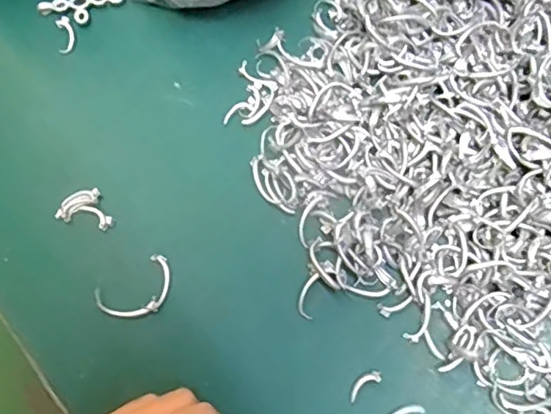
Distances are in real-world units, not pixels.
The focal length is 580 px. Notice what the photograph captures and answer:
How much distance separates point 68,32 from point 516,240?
0.919 feet

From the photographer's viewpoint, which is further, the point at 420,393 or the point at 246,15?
the point at 246,15

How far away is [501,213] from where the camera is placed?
32.3 centimetres

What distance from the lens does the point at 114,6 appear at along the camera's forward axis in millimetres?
351

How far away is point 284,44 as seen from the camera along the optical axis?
1.150 ft

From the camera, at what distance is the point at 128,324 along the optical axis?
306mm

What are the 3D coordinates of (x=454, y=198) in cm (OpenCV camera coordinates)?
(10.0, -0.5, 32.7)

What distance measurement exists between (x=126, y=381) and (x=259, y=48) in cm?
20.1

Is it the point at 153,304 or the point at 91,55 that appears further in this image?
the point at 91,55

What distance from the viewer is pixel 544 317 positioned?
31.7 cm

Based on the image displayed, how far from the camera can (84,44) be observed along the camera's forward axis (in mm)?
344

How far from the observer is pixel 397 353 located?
31.0 centimetres

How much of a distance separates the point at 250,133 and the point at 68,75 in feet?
0.367

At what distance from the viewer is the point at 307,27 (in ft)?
1.169

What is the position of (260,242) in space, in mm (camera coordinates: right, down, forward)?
(-8, 19, 320)

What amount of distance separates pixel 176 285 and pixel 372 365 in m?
0.112

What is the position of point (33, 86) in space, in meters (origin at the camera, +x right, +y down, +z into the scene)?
(-0.140, -0.070, 0.336)

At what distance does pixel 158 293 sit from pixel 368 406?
123 millimetres

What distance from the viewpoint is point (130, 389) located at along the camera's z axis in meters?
0.297

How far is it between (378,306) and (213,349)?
0.091 metres

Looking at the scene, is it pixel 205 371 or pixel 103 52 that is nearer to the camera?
pixel 205 371
